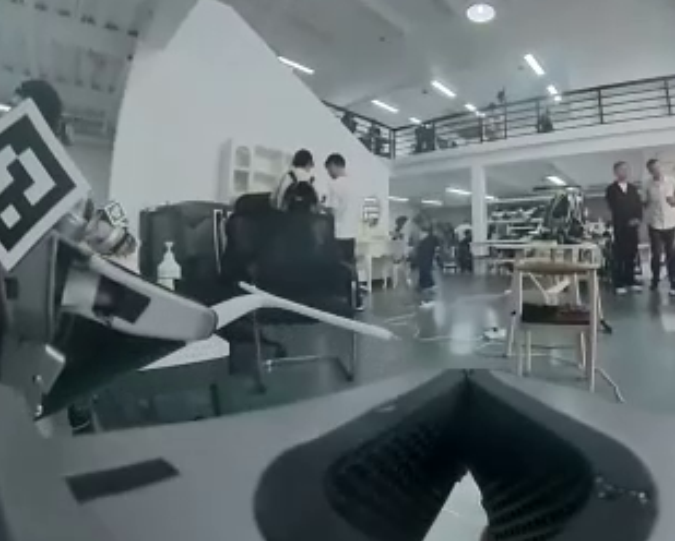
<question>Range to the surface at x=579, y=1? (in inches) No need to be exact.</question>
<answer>140 in</answer>
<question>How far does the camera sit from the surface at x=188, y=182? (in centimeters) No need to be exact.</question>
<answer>375 cm</answer>
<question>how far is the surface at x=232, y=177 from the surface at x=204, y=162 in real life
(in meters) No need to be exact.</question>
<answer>0.37 m</answer>
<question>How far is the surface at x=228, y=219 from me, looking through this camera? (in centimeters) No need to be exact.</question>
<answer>274 cm</answer>
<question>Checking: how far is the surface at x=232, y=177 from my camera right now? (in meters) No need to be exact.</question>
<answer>3.91 m</answer>
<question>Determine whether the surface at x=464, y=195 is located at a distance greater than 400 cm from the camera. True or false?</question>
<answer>True</answer>
